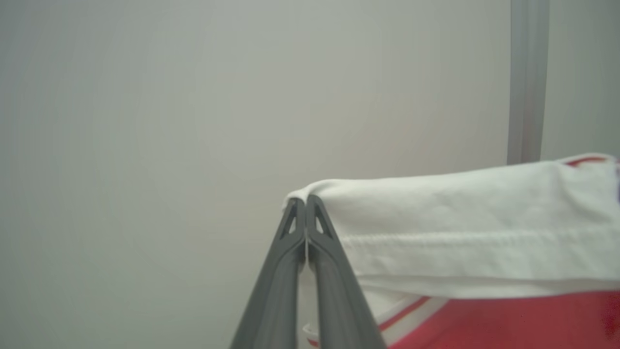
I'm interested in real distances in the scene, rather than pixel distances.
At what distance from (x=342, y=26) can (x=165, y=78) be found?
0.218 m

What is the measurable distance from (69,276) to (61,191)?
116mm

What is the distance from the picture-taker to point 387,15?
29.2 centimetres

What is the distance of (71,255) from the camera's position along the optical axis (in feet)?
0.954

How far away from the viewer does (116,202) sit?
0.286 meters

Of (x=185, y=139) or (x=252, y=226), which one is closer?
(x=185, y=139)

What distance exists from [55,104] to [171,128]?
0.412 feet

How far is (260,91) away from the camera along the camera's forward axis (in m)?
0.286

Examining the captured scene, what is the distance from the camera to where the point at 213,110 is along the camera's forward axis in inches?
11.09

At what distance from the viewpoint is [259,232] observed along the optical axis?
1.073 ft

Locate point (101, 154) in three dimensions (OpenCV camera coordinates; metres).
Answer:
(-0.245, -0.037, 0.271)

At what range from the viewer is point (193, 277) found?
32.5 cm

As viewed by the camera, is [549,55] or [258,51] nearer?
[258,51]

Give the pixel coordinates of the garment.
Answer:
[484, 319]

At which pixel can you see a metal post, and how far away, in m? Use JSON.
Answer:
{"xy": [528, 82], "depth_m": 0.357}

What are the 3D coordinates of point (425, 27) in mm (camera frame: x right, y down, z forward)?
(151, -208, 303)

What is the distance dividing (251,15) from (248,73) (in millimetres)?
63

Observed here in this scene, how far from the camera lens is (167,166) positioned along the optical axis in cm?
28.7

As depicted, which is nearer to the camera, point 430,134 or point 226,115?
point 226,115
